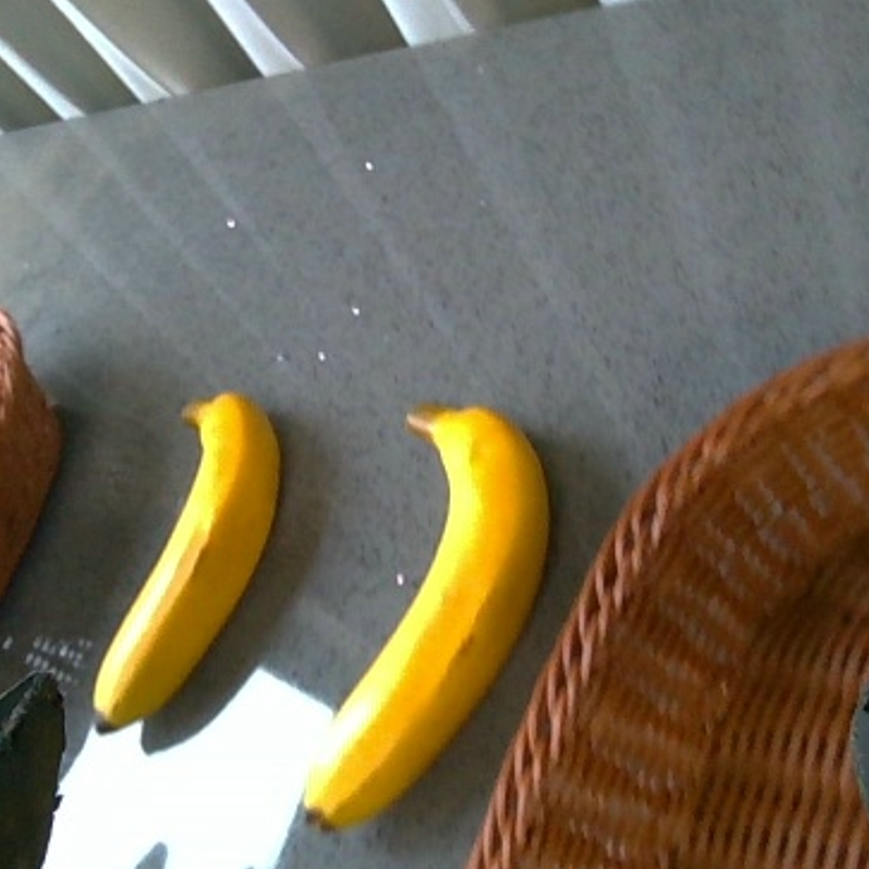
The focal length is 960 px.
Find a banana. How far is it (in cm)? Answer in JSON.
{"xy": [446, 649], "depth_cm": 35.0}
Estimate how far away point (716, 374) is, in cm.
39.4
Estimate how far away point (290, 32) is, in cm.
66.7
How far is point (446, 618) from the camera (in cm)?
35.5
